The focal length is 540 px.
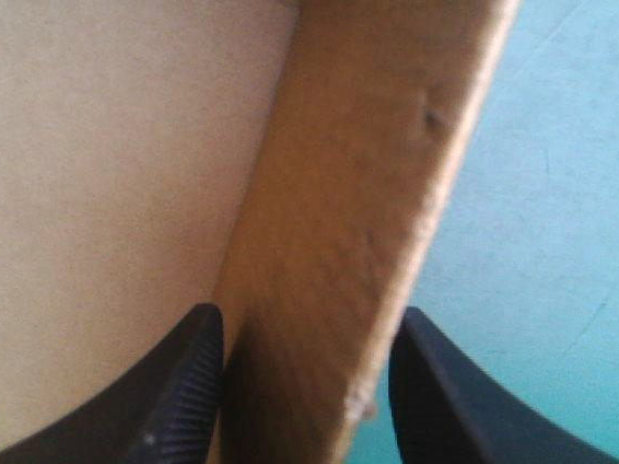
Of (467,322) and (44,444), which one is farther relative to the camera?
(467,322)

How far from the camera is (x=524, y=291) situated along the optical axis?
0.602ft

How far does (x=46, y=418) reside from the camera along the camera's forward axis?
173 mm

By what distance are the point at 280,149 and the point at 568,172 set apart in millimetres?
96

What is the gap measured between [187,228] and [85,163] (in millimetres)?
34

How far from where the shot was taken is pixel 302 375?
97 mm

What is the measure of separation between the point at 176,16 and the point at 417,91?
0.299 feet

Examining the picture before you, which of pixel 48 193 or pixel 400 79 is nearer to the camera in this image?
pixel 400 79

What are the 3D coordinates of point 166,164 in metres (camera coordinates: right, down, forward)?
(-0.042, -0.020, 0.156)

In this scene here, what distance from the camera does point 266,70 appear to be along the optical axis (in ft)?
0.50

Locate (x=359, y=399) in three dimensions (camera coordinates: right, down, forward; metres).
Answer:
(0.007, 0.025, 0.082)

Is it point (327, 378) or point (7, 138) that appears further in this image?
point (7, 138)

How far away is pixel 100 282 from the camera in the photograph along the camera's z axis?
16.3cm

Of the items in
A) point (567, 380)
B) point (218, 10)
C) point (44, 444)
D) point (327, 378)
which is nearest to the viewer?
point (44, 444)

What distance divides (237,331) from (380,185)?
0.212ft

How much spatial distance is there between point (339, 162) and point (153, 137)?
74 millimetres

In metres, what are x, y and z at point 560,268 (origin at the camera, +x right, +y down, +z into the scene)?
(0.083, 0.012, 0.183)

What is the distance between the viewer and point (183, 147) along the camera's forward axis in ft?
0.51

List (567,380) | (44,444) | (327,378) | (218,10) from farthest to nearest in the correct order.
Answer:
(567,380), (218,10), (327,378), (44,444)

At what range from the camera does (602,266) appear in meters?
0.18

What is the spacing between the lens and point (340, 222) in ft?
0.31

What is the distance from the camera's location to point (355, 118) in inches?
3.90

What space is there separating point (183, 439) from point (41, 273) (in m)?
0.09
